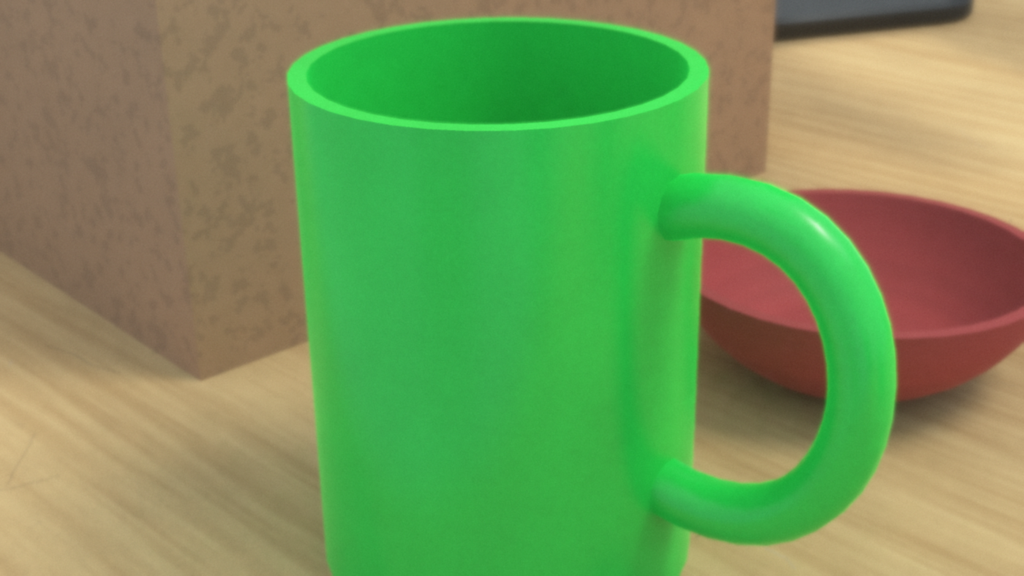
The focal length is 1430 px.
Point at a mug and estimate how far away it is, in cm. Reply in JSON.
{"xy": [545, 305], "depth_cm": 20.9}
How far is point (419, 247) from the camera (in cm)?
20.7
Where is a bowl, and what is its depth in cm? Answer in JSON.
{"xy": [914, 278], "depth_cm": 34.1}
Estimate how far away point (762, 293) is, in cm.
34.2
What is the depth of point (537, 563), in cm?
22.7
